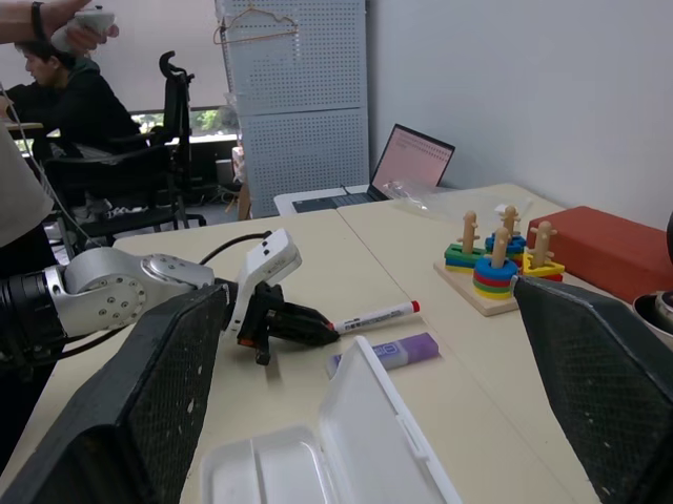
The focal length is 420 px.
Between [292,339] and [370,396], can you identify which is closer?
[370,396]

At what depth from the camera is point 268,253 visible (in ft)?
1.261

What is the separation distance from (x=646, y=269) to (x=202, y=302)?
0.534m

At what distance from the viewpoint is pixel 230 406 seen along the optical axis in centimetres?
36.2

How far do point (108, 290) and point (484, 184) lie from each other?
900mm

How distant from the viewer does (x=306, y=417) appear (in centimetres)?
35.0

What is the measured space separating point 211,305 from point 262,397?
305 millimetres

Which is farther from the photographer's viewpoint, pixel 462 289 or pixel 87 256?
pixel 462 289

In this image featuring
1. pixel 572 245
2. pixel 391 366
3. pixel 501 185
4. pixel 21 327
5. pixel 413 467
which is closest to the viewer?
pixel 413 467

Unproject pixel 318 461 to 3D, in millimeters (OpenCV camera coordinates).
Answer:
(-10, 155, 307)

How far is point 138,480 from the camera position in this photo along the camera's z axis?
61mm

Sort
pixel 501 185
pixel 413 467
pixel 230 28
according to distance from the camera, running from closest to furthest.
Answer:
pixel 413 467 < pixel 501 185 < pixel 230 28

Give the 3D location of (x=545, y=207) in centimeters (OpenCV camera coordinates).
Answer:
(39.8, -8.6, 76.6)

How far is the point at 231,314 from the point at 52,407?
7.08 inches

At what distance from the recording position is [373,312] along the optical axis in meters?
0.456

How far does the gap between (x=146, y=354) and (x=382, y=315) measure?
1.315 ft

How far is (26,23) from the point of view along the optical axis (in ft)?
2.212

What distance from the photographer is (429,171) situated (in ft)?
3.565

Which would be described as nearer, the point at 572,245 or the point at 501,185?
the point at 572,245

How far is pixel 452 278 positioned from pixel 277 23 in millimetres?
1283

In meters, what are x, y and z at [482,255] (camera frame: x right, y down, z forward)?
(0.197, 0.003, 0.542)

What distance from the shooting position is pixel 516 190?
85.2 centimetres

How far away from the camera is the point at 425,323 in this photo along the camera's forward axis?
1.519 ft
